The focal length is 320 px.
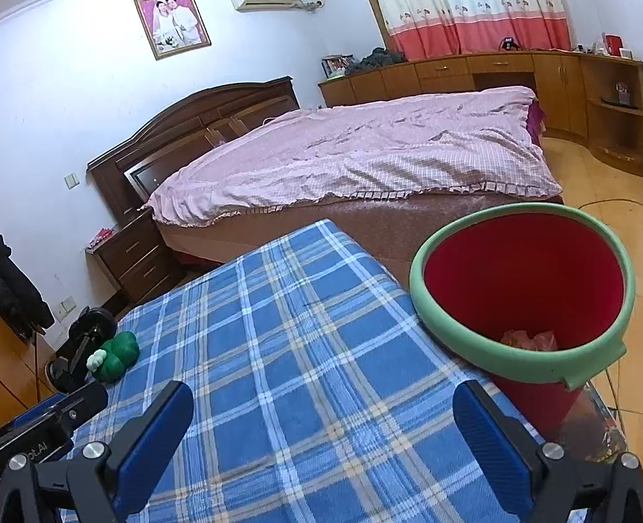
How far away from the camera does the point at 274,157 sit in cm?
163.9

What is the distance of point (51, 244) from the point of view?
1.507 metres

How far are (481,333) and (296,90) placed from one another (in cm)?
331.2

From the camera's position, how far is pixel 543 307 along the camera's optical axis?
0.385 m

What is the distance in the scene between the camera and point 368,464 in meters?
0.192

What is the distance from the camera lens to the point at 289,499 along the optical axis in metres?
0.184

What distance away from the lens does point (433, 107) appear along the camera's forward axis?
1508 millimetres

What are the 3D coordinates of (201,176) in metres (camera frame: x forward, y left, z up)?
(1.790, 0.718, 0.523)

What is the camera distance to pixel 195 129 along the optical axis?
222.5 centimetres

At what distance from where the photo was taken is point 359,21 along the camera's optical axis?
2892 millimetres

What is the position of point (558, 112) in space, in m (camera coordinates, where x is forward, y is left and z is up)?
(1.927, -1.966, 1.312)

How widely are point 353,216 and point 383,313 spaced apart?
61.0 centimetres

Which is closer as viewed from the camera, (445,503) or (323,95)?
(445,503)

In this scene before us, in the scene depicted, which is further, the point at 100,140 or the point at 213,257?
the point at 100,140

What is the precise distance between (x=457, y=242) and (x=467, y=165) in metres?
0.427

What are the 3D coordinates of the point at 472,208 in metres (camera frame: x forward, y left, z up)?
(0.693, -0.355, 0.132)

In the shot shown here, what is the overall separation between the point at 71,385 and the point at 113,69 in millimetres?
2356

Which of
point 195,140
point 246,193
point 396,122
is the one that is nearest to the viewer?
point 246,193

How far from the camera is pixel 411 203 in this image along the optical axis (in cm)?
78.7

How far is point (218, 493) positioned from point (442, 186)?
74.8 cm

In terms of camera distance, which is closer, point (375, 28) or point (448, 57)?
point (448, 57)

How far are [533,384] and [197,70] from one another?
9.480ft

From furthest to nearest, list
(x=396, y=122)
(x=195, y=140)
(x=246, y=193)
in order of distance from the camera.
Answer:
(x=195, y=140)
(x=396, y=122)
(x=246, y=193)
